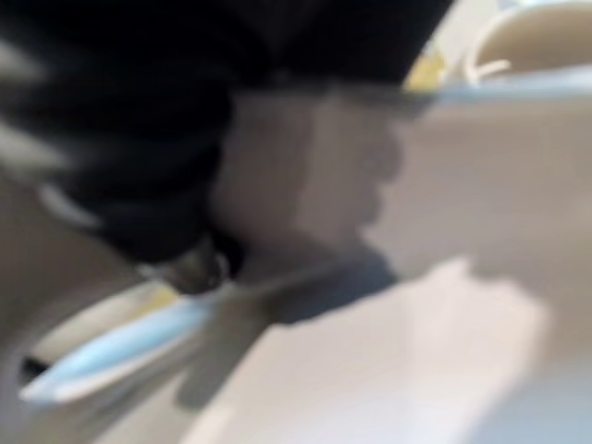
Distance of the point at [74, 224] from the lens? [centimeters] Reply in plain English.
From the viewpoint of this photo, the point at [74, 224] is 6.4 cm away.

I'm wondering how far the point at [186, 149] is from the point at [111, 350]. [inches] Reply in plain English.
In the real scene, the point at [111, 350] and the point at [186, 149] are separated by 3.5 in, point to point.

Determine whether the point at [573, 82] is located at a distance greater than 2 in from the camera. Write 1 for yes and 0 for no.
1

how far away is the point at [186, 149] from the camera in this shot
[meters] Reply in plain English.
The point at [186, 149] is at a depth of 0.061 m.

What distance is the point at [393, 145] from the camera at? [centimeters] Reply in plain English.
Seen from the camera, the point at [393, 145] lies at a depth of 7.2 cm.

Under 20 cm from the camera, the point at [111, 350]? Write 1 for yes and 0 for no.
1

